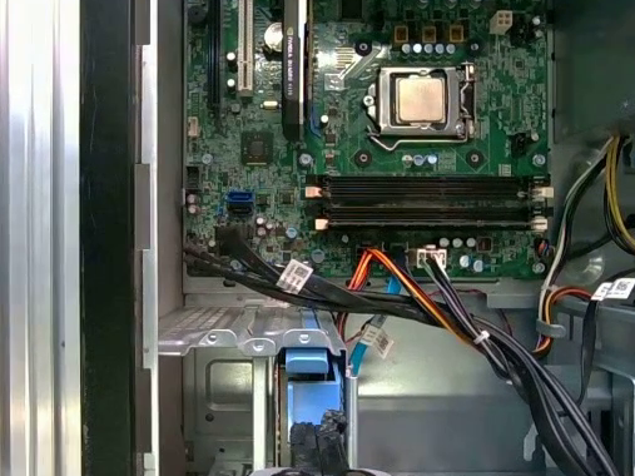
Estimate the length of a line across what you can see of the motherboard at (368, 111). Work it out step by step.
Physical size ≈ 24.3 cm
Opposite edges: (187, 111), (546, 111)
Apparent size = 546 - 187 = 359 px
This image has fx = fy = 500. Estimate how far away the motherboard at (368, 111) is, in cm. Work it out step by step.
Distance = focal length × physical size / apparent size = 500 × 24.3 / 359 = 33.8 cm
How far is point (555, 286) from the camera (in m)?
0.317
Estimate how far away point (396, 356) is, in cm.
35.2
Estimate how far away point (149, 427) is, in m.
0.184
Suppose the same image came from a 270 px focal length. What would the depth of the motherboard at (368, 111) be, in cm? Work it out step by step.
Distance = focal length × physical size / apparent size = 270 × 24.3 / 359 = 18.3 cm
